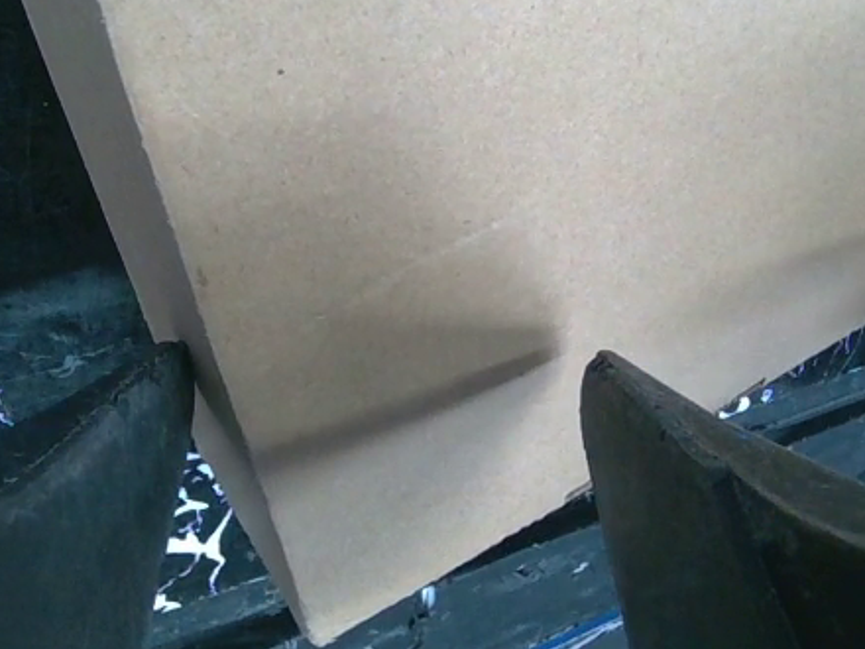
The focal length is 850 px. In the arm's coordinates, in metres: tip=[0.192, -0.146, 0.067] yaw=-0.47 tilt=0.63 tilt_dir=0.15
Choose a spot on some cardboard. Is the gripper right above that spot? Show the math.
Cardboard: at (514, 50)
Where the gripper would land: (384, 364)
Error right in the image ≈ 0.018 m
Error up in the image ≈ 0.055 m
Image right, in the arm's axes = (cos(yaw), sin(yaw)) = (cos(-0.47), sin(-0.47)) = (0.892, -0.453)
Image up, in the arm's axes = (-sin(yaw), cos(yaw)) = (0.453, 0.892)
Move = error right × image right + error up × image up = 0.018 × (0.892, -0.453) + 0.055 × (0.453, 0.892) = (0.041, 0.041) m
Target = tip + move = (0.192, -0.146) + (0.041, 0.041) = (0.233, -0.105) m
Length of the move = √(0.041² + 0.041²) = 0.058 m
Lined up (within 0.02 m)? 0.058 ≥ 0.02, so no
